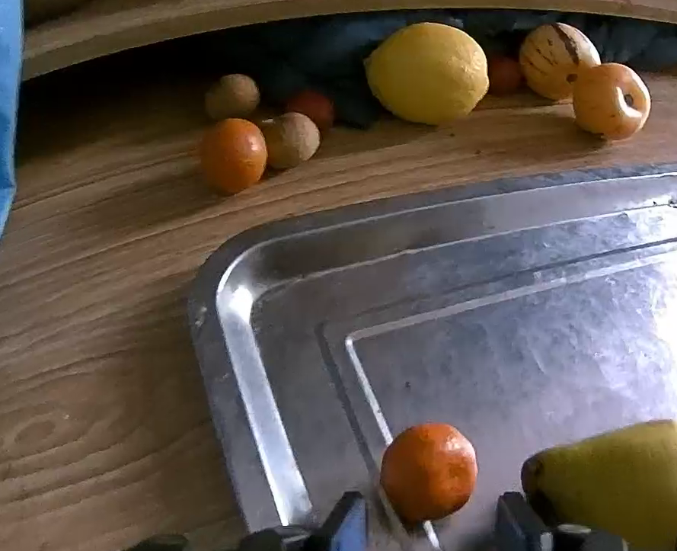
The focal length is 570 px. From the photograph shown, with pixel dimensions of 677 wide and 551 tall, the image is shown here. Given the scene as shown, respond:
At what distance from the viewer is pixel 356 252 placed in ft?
0.772

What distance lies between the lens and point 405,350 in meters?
0.212

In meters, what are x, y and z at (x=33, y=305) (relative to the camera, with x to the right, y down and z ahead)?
(-0.134, 0.008, 0.222)

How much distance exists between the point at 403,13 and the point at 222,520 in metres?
0.265

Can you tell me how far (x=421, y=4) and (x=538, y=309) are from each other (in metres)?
0.179

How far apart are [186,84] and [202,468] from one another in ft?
0.766

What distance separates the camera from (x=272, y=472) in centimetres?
17.3

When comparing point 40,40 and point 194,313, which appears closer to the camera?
point 194,313

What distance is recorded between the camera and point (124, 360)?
0.677ft

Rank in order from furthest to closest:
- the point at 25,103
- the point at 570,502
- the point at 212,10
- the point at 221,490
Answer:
the point at 25,103
the point at 212,10
the point at 221,490
the point at 570,502

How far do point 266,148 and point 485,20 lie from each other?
158 millimetres

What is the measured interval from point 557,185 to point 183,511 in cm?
21.6

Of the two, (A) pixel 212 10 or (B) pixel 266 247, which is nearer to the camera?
(B) pixel 266 247

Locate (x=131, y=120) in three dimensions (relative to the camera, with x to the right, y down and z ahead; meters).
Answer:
(-0.120, -0.091, 0.302)

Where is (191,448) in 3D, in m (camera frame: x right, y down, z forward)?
(-0.052, 0.057, 0.185)

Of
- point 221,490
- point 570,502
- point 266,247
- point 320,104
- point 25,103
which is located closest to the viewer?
point 570,502

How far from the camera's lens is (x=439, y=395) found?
200 millimetres

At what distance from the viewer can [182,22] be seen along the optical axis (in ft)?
0.827

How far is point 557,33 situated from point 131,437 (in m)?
0.306

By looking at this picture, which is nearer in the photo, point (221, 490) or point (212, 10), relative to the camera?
point (221, 490)

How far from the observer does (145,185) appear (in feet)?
0.878

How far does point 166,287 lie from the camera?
0.749 feet

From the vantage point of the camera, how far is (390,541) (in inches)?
6.56
